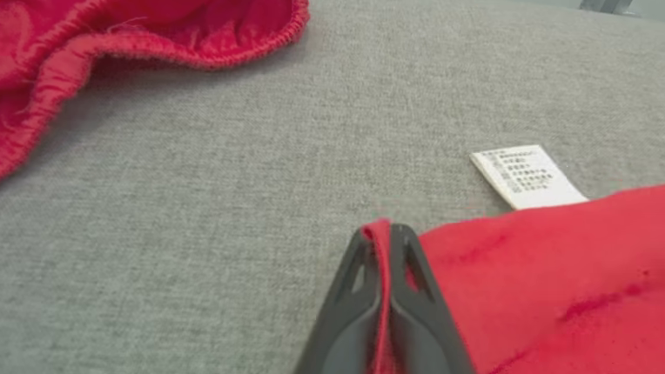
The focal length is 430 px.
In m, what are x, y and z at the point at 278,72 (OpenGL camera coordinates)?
(-0.019, 0.042, -0.161)

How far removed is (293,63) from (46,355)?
0.119 meters

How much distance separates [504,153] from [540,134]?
19mm

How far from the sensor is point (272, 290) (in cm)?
10.3

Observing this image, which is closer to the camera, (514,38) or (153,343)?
(153,343)

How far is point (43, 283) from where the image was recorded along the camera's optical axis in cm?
10.4

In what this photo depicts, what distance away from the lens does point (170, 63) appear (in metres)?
0.162

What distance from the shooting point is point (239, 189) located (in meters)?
0.124

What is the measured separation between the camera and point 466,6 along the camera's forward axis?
0.202 metres

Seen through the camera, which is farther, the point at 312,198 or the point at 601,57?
the point at 601,57

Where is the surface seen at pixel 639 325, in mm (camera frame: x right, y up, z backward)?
(75, -34, -95)

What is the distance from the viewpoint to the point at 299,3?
0.161 m

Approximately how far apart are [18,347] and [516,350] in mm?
110

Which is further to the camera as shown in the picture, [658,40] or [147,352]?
[658,40]

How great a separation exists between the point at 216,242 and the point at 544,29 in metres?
0.174

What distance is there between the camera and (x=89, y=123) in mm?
140

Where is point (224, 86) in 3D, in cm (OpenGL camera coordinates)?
(-3.7, 3.5, -15.5)

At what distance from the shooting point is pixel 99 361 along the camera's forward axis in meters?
0.092

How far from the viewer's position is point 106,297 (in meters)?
0.102

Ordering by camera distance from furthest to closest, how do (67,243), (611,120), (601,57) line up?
(601,57) → (611,120) → (67,243)

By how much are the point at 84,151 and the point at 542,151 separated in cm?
14.2

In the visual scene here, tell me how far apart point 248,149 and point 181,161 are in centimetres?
2.0

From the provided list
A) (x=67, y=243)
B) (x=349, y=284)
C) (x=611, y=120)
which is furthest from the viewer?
(x=611, y=120)
